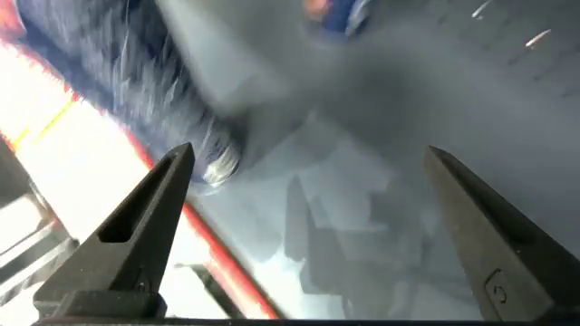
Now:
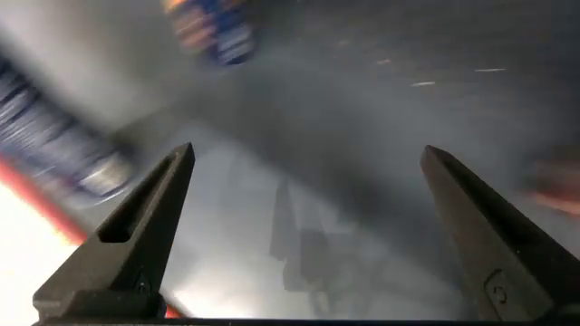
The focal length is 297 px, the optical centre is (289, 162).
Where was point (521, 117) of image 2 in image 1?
out of view
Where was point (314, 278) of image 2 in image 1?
[413, 287]
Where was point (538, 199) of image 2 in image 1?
out of view
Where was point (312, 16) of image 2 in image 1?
out of view
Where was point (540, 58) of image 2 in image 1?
out of view
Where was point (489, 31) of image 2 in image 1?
out of view
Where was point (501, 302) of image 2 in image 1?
on the gripper
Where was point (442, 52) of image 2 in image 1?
out of view
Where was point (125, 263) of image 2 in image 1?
on the gripper
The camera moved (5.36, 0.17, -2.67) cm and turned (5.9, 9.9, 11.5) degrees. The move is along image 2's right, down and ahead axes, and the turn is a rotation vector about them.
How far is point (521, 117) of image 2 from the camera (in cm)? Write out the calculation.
Match in image 1: out of view, so can't triangulate
Estimated depth ≈ 31.5 cm
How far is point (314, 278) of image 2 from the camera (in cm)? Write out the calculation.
Match in image 1: (413, 287)
Lens distortion: small
Corrected for the turn = (413, 287) rotated by (-5.9, -9.9, -11.5) degrees = (385, 293)
Parallax in x = 385 − 314 = 71 px
Pixels from centre = 385 − 289 = 96 px
Depth = (focal length × move right − pixels from centre × move ahead) / parallax = (297 × 5.36 − 96 × (-2.67)) / 71 = (1591.92 − (-256.32)) / 71 = 1848.24 / 71 = 26.0 cm
